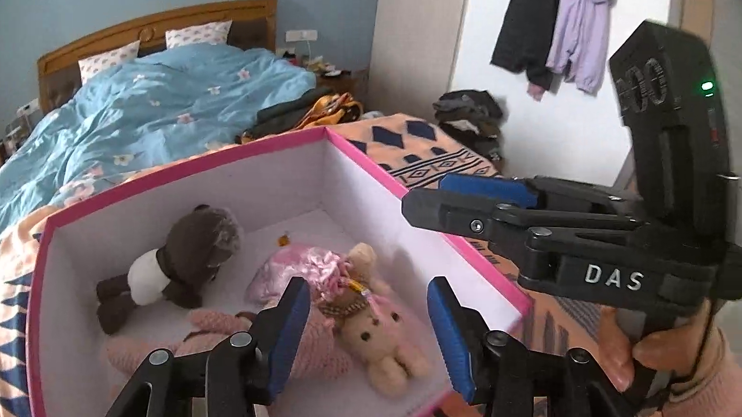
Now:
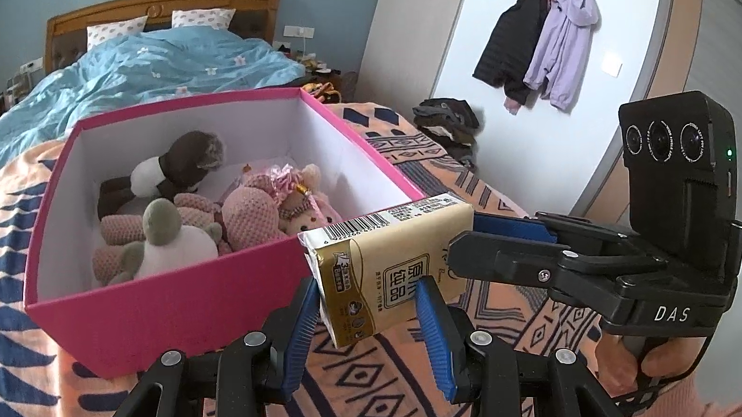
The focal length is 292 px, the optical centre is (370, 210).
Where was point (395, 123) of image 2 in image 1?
[432, 137]
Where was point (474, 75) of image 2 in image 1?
[492, 63]
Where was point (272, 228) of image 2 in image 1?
[329, 353]
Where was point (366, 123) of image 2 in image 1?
[400, 144]
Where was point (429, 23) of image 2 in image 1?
[437, 12]
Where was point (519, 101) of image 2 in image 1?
[543, 87]
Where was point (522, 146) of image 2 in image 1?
[551, 134]
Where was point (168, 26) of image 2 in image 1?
[163, 48]
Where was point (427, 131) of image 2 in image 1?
[451, 127]
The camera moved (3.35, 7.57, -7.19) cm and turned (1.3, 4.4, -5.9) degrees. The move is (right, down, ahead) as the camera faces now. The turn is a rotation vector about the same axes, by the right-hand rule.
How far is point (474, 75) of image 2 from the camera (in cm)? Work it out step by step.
Match in image 1: (492, 63)
Lens distortion: too large to triangulate
Estimated depth: about 147.8 cm
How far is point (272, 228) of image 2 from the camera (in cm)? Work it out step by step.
Match in image 1: (329, 353)
Lens distortion: too large to triangulate
Estimated depth: about 23.7 cm
